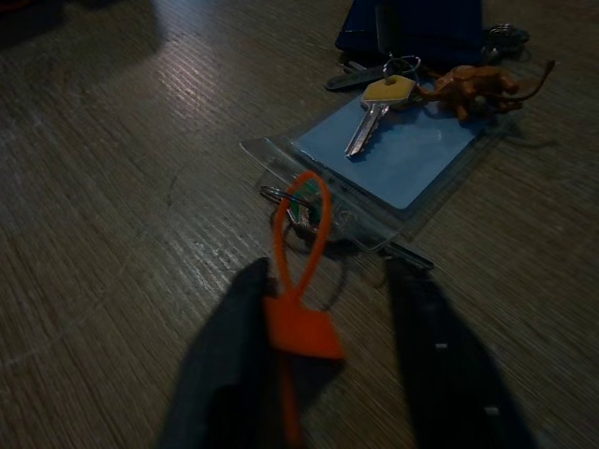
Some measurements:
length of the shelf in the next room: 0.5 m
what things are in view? orange looped tag, key, clear pouch with blue card, animal figure, dark blue item, gripper fingers
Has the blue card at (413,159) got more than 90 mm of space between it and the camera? Yes
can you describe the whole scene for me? a dark gripper is reaching over a dim wooden surface, with an orange looped tag between its fingers. beyond it are a clear plastic pouch with a light blue card inside, a key with a yellow head, and a small orange-brown animal figure. a dark blue item sits at the back.
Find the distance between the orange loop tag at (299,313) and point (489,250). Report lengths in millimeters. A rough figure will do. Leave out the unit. 65
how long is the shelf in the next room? the shelf in the next room is 0.5 m long.
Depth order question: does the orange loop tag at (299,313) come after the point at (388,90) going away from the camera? No
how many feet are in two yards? there are 6 feet in two yards.
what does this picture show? it shows a gripper with an orange looped tag near its fingers, over a wooden surface with a key, a clear pouch and a small animal figure.
